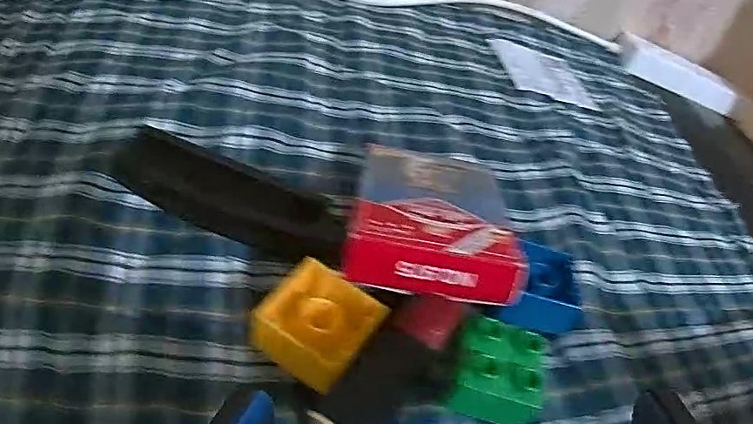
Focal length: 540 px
In a Cartesian frame with y pointing up over the image, would subtracting the y of the blue block at (547, 307) from the y of the green studded plastic block at (500, 378) give a positive or negative number?
=> negative
The arm nudges the hollow yellow plastic building block at (316, 319) directly toward the green studded plastic block at (500, 378). In which image direction does the hollow yellow plastic building block at (316, 319) move, left or right?
=> right
If this photo were rotated a quarter turn counterclockwise, would the hollow yellow plastic building block at (316, 319) end up below or above the green studded plastic block at (500, 378)?
=> below
